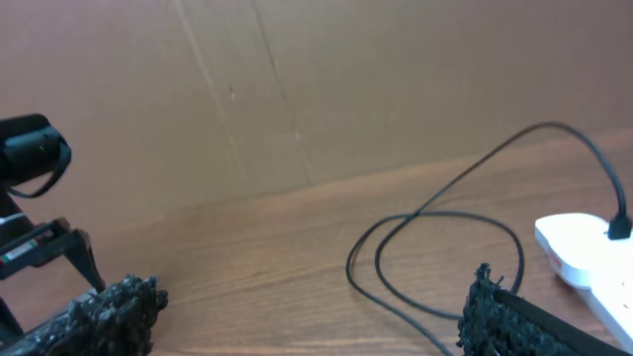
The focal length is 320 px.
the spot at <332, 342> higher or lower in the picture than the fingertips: Lower.
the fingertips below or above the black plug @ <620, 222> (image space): Below.
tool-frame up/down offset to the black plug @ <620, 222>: 75 millimetres down.
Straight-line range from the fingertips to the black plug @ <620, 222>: 313 millimetres.
